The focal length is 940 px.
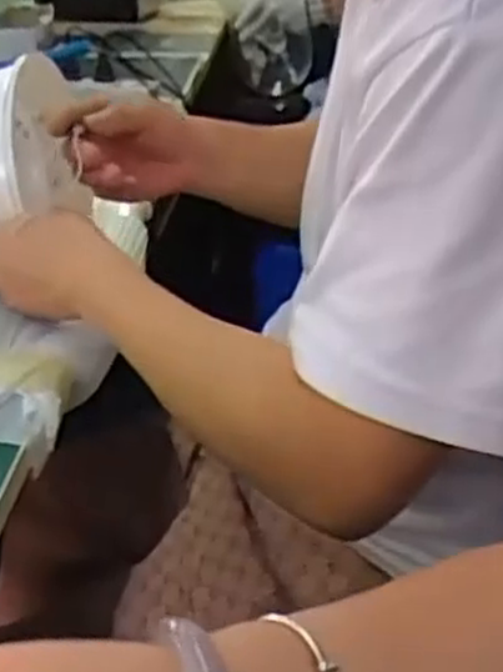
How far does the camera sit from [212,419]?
0.498 meters

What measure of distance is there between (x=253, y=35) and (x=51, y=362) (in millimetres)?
930

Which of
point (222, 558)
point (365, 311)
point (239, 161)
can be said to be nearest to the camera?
point (365, 311)

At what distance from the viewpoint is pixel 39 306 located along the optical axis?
2.008 ft

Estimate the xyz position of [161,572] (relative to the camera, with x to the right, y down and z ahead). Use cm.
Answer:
(-6.5, 17.2, 66.4)

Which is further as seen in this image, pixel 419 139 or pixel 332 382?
pixel 332 382

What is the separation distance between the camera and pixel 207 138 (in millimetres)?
714

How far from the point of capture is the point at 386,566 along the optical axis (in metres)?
0.600

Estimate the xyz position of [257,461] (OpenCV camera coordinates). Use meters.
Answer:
(0.003, 0.067, 0.494)

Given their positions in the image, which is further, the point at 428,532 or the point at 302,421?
the point at 428,532

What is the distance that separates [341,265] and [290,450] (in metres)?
0.098

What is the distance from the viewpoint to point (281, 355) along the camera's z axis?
489mm

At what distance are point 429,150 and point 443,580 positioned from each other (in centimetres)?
18.1

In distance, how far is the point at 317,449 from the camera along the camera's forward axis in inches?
18.50

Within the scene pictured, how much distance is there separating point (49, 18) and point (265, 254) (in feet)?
1.445

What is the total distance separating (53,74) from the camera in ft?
2.380

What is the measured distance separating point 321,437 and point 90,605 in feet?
0.959

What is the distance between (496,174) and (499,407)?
0.341ft

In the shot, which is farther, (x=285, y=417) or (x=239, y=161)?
(x=239, y=161)

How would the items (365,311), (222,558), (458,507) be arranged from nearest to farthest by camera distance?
1. (365,311)
2. (458,507)
3. (222,558)

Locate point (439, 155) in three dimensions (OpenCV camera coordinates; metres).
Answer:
(0.079, -0.075, 0.410)

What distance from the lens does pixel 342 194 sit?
456 millimetres

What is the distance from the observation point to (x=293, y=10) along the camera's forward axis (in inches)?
53.44
